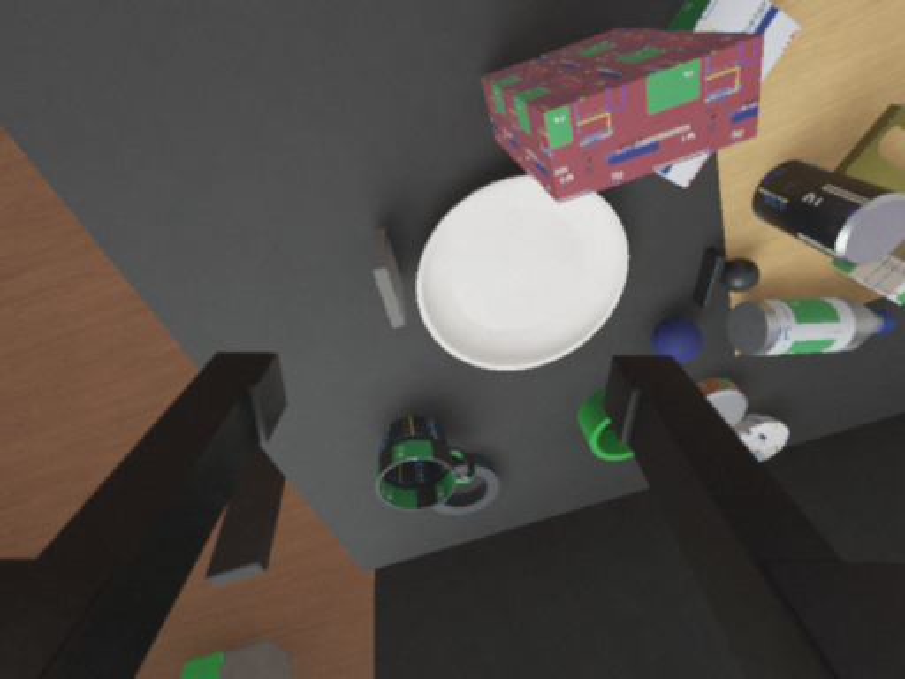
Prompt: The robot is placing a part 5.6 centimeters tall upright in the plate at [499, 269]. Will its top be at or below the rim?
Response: Nope.

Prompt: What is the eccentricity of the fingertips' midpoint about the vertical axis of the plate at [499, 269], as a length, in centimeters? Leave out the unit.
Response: 19.4

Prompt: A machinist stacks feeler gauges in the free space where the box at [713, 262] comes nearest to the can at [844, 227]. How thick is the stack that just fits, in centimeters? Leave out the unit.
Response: 4.9

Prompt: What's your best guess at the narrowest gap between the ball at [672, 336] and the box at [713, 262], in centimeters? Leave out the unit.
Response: 1.7

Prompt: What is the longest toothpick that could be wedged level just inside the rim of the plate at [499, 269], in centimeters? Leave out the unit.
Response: 21.5

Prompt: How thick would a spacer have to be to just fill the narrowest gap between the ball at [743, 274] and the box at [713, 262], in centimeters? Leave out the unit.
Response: 0.7

